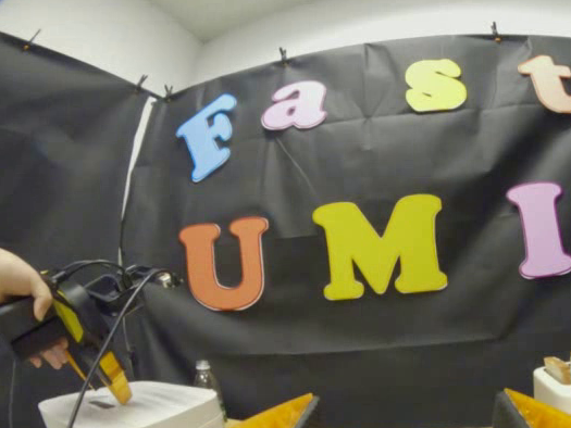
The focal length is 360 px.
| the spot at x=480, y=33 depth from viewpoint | 111 cm. |
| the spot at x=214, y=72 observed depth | 184 cm. |
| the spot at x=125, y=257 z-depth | 115 cm. |
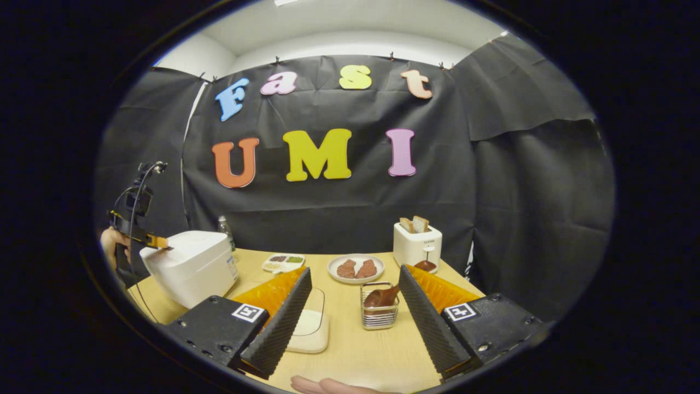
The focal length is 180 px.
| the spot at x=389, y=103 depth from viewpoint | 86 cm. |
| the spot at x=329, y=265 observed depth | 60 cm. |
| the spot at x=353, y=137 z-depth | 88 cm. |
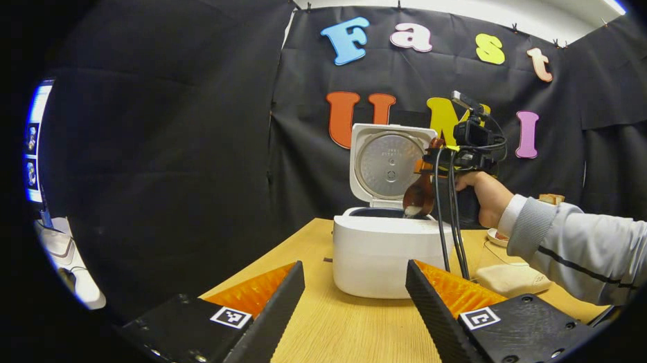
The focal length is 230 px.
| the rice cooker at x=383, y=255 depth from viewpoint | 32 cm. |
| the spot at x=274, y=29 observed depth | 81 cm. |
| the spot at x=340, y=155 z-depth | 95 cm. |
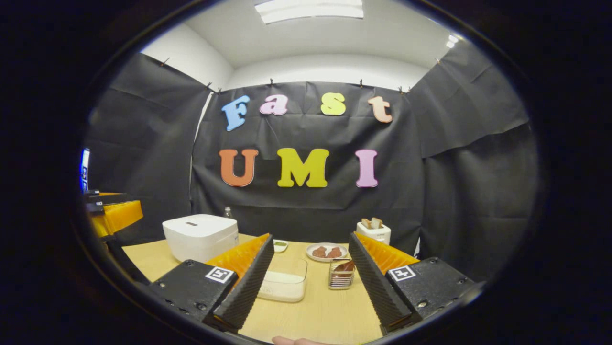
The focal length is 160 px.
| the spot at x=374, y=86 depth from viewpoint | 115 cm. |
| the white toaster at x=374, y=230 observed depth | 60 cm. |
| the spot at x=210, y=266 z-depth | 6 cm. |
